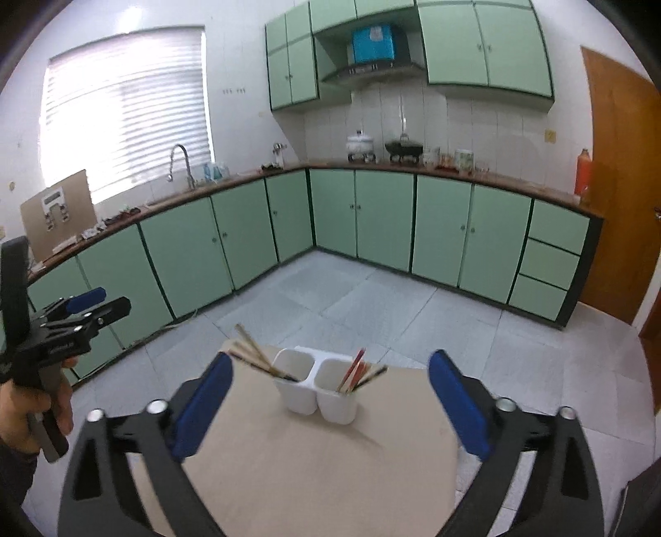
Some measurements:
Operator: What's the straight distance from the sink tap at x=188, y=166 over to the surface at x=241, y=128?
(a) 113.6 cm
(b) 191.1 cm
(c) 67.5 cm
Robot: (c)
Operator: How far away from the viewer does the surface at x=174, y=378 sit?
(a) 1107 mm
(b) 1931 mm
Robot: (a)
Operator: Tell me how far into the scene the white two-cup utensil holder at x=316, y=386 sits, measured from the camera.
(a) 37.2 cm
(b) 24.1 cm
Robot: (a)
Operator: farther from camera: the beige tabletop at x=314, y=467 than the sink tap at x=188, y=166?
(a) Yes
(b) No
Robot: (b)
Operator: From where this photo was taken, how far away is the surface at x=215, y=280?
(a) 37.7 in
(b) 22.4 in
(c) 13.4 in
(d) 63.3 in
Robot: (d)
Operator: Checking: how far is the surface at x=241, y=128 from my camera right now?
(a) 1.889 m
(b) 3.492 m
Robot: (a)
